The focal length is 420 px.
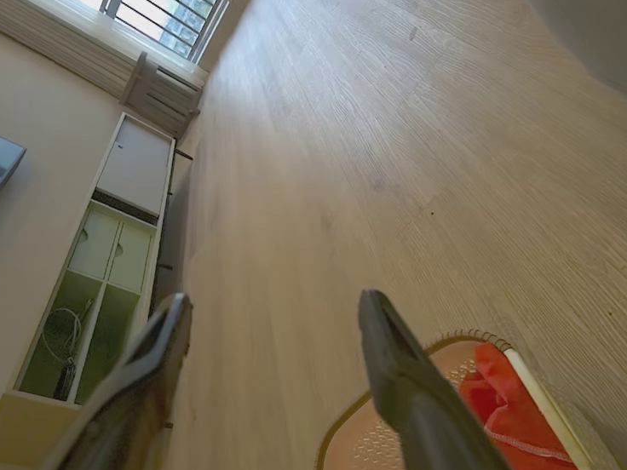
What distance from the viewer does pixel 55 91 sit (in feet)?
9.993

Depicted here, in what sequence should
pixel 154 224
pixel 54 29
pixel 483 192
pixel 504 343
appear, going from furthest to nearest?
pixel 54 29
pixel 154 224
pixel 483 192
pixel 504 343

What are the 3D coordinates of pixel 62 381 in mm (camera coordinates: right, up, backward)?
(-806, -475, -1275)

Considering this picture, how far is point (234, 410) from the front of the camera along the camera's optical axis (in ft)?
3.554

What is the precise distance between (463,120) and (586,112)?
223 mm

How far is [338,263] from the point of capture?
0.954 metres

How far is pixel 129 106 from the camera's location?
345.0 cm

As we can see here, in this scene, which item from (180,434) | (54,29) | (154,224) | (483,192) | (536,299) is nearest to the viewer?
(536,299)

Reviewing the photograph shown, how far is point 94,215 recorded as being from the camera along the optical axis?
5.883 feet

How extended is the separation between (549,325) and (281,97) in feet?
4.785

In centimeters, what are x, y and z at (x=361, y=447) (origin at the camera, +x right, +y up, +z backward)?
(5.8, -26.1, -52.1)

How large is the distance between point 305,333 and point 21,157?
212.9 centimetres

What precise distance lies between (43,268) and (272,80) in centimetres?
139.7

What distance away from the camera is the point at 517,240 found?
62.0 centimetres

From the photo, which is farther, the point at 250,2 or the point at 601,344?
the point at 250,2

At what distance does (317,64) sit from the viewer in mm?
1563

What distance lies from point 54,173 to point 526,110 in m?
2.552

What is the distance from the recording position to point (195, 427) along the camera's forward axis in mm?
1234

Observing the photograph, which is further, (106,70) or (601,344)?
(106,70)

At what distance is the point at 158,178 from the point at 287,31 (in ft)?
3.463

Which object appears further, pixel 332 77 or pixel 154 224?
pixel 154 224

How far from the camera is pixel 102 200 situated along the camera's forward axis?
1913 millimetres

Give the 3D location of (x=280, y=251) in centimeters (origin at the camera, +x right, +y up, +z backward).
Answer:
(-9.5, -4.9, -121.2)
